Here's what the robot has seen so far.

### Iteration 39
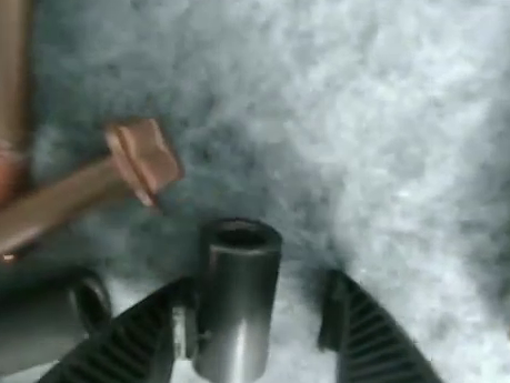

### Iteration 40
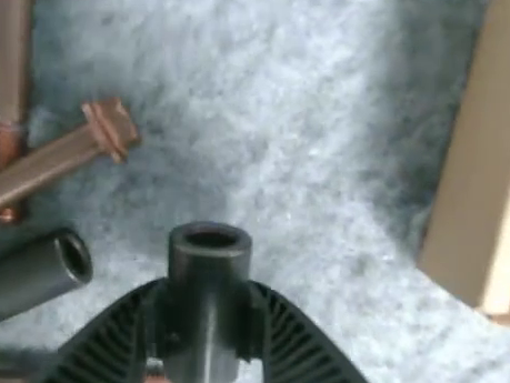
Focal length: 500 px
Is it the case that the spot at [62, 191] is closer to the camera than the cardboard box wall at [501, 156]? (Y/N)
N
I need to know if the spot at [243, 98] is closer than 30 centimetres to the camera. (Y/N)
Y
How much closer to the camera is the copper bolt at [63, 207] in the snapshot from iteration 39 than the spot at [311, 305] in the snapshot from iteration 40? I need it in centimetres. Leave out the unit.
4.6
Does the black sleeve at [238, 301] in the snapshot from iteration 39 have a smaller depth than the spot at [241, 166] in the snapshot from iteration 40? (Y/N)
Y
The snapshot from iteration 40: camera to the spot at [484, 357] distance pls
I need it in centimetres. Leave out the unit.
14.8
